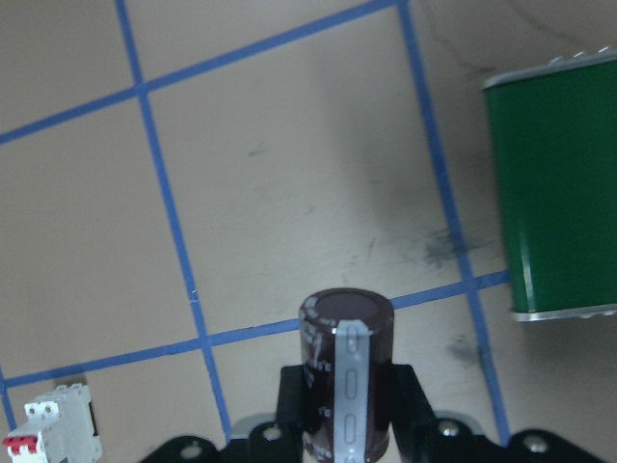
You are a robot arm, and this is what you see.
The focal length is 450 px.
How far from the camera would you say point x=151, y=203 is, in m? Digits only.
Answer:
0.419
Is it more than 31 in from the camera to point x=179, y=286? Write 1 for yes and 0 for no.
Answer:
0
